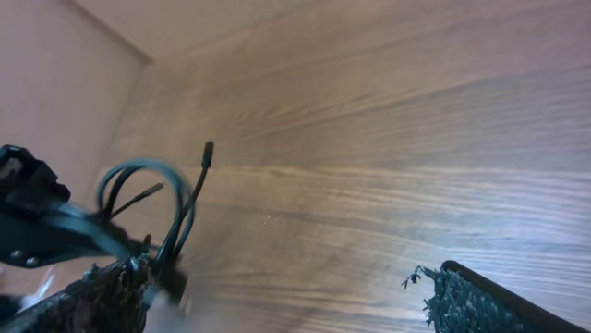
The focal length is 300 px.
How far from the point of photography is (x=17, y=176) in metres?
0.227

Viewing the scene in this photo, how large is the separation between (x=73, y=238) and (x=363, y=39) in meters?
0.481

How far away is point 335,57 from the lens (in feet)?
1.720

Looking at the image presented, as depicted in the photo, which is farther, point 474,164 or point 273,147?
point 273,147

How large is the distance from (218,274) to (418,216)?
324 millimetres

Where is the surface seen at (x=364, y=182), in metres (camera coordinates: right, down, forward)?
(0.097, 0.024, 0.405)

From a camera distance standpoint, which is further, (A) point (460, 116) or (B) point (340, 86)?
(B) point (340, 86)

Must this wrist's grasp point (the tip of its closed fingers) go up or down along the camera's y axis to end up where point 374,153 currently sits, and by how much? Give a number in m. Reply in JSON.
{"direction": "up", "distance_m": 0.051}

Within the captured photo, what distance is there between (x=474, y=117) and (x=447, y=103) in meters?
0.039

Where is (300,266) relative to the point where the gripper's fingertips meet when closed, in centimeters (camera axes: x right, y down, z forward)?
(1.1, 10.5, 31.6)

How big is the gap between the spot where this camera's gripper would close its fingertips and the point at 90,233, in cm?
19.2

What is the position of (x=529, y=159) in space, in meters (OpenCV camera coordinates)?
(0.248, -0.006, 0.311)

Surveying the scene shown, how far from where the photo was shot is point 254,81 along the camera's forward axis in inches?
24.82

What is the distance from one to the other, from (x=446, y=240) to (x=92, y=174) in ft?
3.180

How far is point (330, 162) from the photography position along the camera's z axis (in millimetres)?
449

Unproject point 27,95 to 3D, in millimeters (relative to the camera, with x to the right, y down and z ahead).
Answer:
(-699, -182, 782)

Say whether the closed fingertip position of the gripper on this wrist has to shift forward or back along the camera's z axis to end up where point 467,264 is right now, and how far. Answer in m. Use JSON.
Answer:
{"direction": "forward", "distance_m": 0.212}

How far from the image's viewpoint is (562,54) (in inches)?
13.05

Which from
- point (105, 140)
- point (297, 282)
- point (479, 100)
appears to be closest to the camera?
point (479, 100)

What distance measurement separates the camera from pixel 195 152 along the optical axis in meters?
0.654

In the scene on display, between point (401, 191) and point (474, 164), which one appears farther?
point (401, 191)

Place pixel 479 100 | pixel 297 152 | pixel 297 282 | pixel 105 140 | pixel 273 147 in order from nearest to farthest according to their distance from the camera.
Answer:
pixel 479 100
pixel 297 282
pixel 297 152
pixel 273 147
pixel 105 140

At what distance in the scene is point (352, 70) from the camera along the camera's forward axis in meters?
0.492

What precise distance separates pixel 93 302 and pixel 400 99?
0.423m

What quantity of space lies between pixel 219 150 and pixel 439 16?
44.5cm

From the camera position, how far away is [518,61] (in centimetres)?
35.4

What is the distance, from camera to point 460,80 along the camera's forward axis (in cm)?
38.4
